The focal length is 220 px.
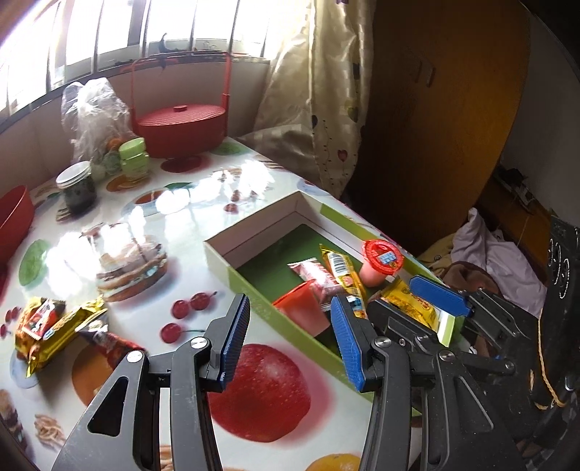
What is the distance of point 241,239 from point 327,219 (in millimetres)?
111

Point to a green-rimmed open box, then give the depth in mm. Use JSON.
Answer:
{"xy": [254, 290], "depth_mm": 171}

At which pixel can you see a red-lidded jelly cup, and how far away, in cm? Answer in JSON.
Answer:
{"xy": [382, 259], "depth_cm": 20.7}

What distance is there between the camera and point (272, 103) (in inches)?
25.78

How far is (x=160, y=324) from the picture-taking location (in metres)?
0.167

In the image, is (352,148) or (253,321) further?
(352,148)

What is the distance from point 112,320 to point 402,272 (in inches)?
12.43

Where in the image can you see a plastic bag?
(91,112)

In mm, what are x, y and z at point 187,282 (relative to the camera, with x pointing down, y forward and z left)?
(39, 203, 100)

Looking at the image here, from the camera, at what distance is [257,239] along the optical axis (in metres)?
0.259

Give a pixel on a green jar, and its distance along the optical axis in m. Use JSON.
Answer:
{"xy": [134, 159], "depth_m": 0.295}

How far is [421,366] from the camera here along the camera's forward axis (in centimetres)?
6.5

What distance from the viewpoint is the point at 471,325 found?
20.7 cm

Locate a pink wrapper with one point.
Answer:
[314, 274]

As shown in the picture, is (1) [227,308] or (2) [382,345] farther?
(1) [227,308]

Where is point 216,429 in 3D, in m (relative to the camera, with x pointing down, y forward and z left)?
(0.139, 0.117, 0.053)

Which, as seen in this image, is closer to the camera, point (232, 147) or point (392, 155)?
point (232, 147)

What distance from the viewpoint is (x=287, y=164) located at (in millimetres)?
661

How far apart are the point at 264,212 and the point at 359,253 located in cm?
12.7

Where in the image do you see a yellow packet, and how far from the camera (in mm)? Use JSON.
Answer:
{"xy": [410, 301], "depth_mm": 204}

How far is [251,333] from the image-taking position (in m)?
0.181

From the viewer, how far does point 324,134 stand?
0.629 meters

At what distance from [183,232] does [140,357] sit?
0.207 m
